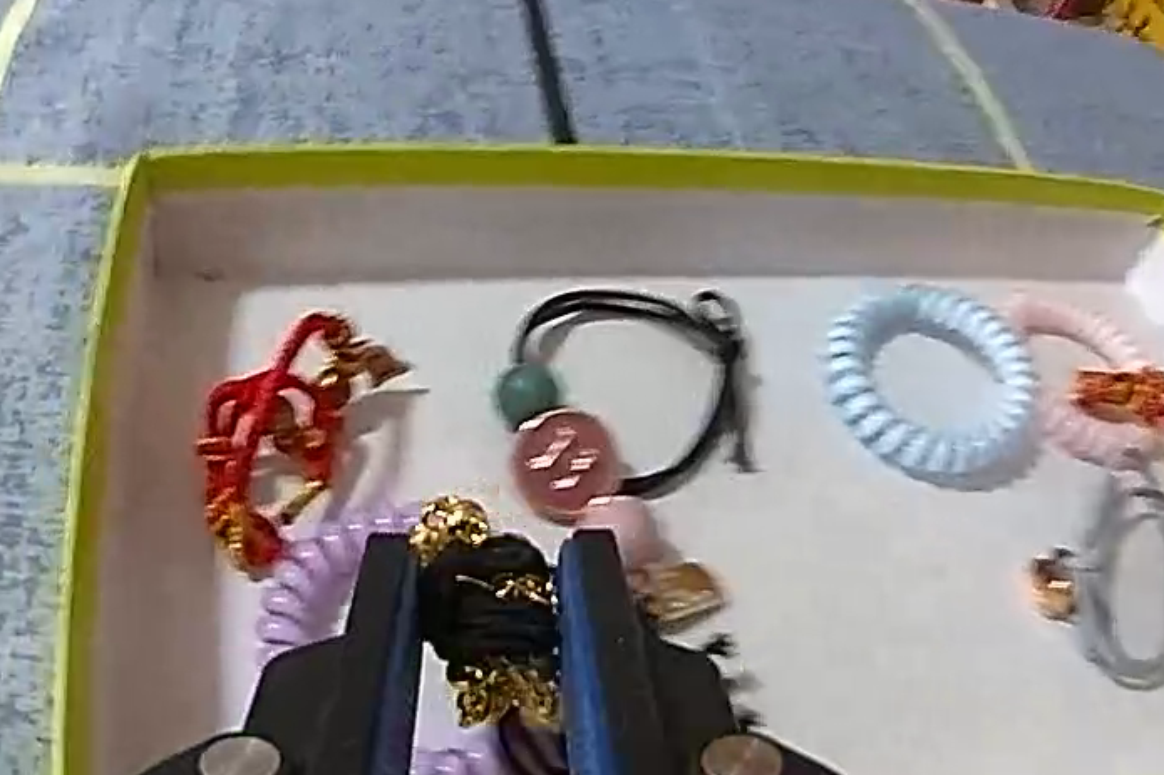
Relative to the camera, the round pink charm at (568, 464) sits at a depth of 19 centimeters.
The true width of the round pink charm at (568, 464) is 2 centimeters.
